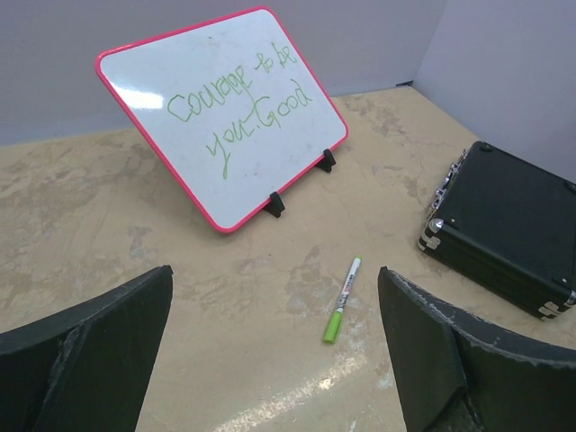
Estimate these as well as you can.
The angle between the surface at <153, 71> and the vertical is 54°.
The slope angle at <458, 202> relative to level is 1°.
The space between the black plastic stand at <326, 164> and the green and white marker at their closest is 0.187 meters.
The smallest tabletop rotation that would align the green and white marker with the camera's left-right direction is 67°.
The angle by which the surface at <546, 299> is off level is 89°.
